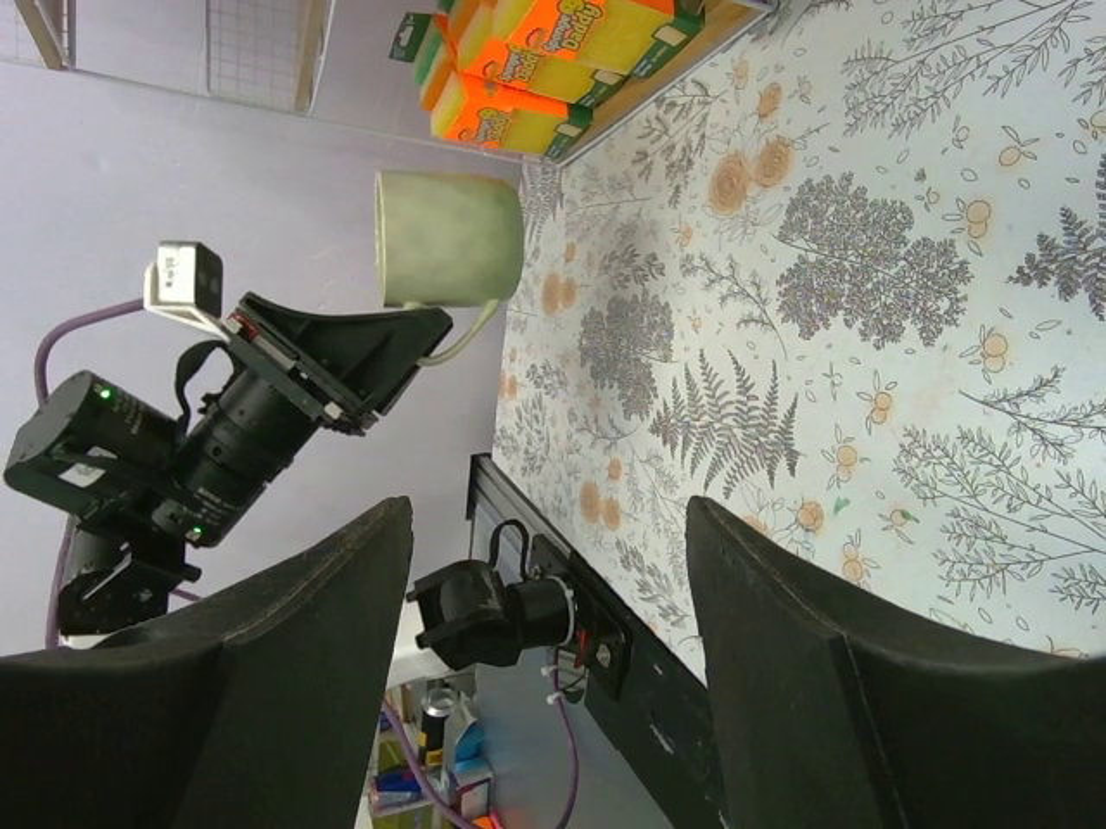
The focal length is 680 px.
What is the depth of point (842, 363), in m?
0.36
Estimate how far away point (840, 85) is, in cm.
36.2
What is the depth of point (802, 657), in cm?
7.8
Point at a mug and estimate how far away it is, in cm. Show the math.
Position in the image: (446, 225)
Edges: (377, 268), (521, 268)
Size in the image = 521 − 377 = 144 px
True size ≈ 8.8 cm
Distance = focal length × true size / size in the image = 680 × 8.8 / 144 = 41.6 cm
